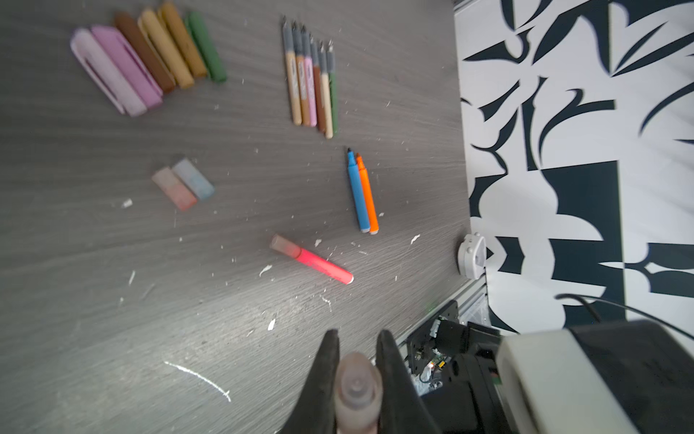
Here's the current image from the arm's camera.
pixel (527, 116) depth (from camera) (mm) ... 623
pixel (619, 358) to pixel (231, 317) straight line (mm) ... 284
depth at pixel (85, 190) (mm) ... 187
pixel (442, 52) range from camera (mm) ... 607
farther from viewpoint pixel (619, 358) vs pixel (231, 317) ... pixel (231, 317)
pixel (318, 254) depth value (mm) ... 331
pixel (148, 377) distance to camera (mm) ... 208
